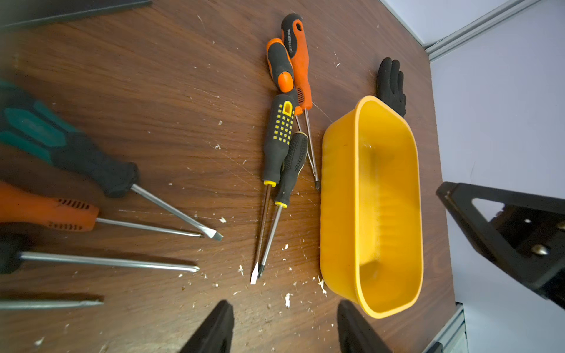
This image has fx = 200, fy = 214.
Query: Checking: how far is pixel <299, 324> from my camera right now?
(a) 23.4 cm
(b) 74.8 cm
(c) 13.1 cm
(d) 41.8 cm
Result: a
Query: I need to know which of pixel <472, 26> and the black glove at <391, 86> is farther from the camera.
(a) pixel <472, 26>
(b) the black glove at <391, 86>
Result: a
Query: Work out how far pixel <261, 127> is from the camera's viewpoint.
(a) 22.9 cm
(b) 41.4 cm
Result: a
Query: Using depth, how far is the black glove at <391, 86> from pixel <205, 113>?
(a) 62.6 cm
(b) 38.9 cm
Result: b
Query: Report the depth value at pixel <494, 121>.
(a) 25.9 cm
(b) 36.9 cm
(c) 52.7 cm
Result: c
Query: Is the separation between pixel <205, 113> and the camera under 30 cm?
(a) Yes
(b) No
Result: a
